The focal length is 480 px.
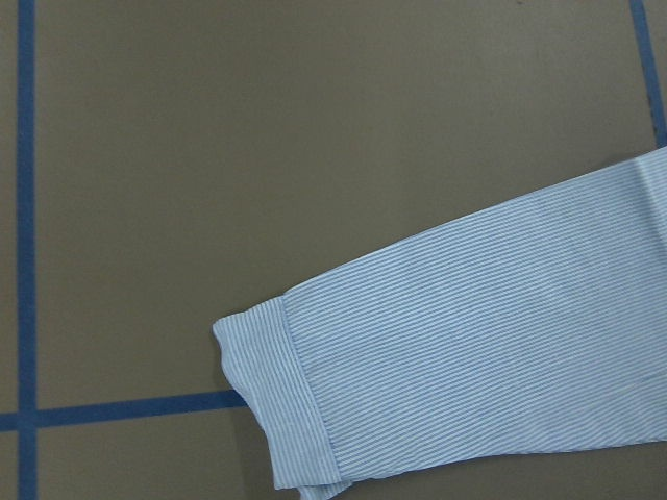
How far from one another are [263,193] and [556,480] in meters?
0.246

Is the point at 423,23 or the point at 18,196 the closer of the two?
the point at 18,196

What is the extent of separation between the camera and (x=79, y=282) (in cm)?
27.5

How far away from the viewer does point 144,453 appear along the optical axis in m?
0.268

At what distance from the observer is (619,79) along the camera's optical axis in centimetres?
32.4

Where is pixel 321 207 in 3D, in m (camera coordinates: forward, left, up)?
(0.294, 0.008, 0.027)

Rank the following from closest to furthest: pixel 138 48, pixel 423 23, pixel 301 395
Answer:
pixel 301 395 < pixel 138 48 < pixel 423 23

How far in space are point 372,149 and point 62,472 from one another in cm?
25.5

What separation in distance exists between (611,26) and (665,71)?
48mm

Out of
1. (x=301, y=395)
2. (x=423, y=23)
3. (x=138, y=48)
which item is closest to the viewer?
(x=301, y=395)

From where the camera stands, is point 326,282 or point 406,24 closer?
point 326,282

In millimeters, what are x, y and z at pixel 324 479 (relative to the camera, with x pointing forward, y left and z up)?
(263, 5, -123)

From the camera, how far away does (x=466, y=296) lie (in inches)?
11.57

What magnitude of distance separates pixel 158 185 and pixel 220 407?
0.134 m

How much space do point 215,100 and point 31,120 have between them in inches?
4.19

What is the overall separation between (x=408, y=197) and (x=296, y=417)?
14.5 cm

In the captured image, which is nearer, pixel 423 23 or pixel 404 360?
pixel 404 360

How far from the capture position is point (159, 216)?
0.284 meters

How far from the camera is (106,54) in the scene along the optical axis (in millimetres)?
292

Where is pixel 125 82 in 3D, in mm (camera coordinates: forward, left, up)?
(291, 125, 102)

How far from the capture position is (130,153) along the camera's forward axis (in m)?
0.286

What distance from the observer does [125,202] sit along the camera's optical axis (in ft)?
0.927

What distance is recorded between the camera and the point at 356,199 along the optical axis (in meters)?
0.297
